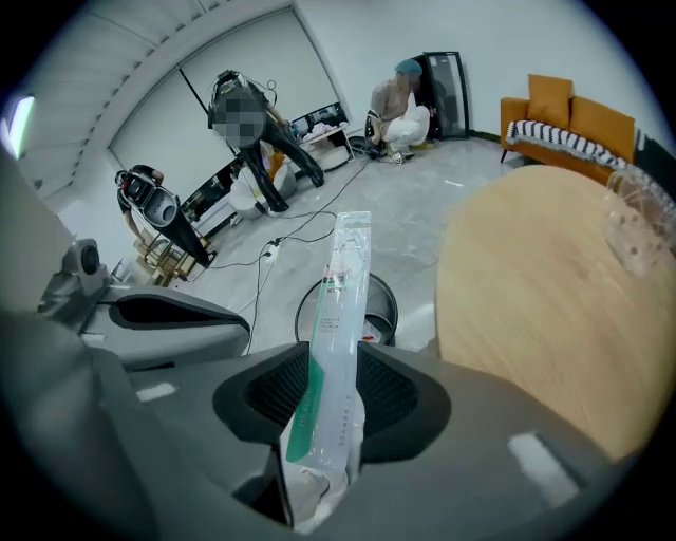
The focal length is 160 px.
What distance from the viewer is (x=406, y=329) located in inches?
19.64

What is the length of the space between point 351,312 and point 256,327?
813 mm

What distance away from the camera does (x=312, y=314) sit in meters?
0.408

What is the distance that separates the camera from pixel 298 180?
2.144 m

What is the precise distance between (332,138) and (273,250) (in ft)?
6.328

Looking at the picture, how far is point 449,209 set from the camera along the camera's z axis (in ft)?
2.413

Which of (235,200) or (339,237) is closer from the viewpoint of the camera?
(339,237)

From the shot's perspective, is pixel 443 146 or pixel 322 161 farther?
pixel 322 161

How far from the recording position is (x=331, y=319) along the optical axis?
117mm

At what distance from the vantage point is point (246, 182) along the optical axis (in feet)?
5.974

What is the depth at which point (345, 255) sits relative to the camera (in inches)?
5.44

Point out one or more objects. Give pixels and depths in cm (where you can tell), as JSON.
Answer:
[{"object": "packet", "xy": [339, 316], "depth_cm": 11.7}, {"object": "bin", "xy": [386, 294]}]

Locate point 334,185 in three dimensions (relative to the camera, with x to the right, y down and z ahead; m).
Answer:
(-0.011, -0.797, 1.485)

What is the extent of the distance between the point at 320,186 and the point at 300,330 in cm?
160.1

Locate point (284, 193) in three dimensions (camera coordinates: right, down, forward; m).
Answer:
(-0.588, -0.839, 1.725)

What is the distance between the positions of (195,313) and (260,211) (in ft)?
6.312

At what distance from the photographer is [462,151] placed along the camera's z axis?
1.097 metres
